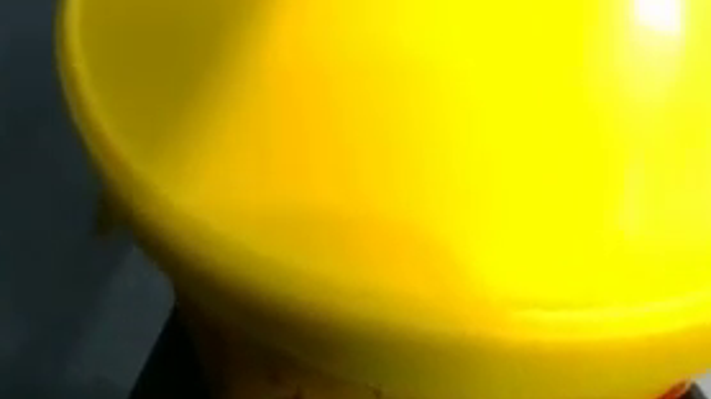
Find which of the spot at pixel (x=39, y=377) and the spot at pixel (x=88, y=216) lies farther from the camera. Format: JSON
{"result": "spot at pixel (x=88, y=216)"}
Estimate depth: the spot at pixel (x=26, y=382). Give it in millimetres. Roughly is fine. Format: JSON
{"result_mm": 259}
I want to know how far the spot at pixel (x=85, y=244) is from the camera. Give it in millimetres. Roughly is fine. Format: JSON
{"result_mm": 294}
How far does the spot at pixel (x=85, y=244) sit from the spot at pixel (x=88, y=216) (millimetres)? Roughly is fine. Format: JSON
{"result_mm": 12}
What depth would a depth sensor at the camera report for the spot at pixel (x=1, y=106) (millimetres)? Roughly is fine. Format: JSON
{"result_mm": 331}
What distance is the spot at pixel (x=124, y=259) from the camera at (millimetres)? Roughly is fine. Format: JSON
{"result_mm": 291}
